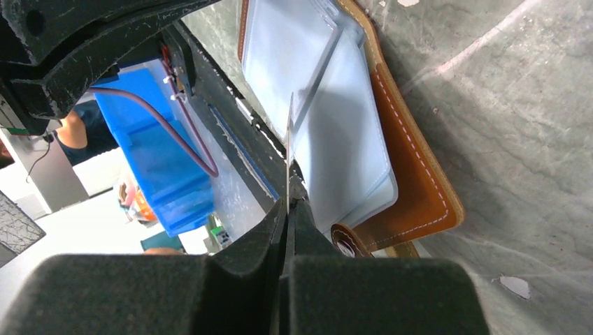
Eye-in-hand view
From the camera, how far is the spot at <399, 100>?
Relative to the camera, the spot at <399, 100> sits at a depth of 106 millimeters.
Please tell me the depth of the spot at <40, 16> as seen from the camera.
The spot at <40, 16> is at a depth of 96 millimeters.
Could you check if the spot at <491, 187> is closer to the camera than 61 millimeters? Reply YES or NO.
NO
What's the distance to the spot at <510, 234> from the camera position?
In camera coordinates, the spot at <510, 234> has a depth of 101 millimeters.
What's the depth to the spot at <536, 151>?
The depth of the spot at <536, 151> is 84 millimeters.
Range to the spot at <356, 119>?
The depth at the spot at <356, 119> is 122 millimeters.
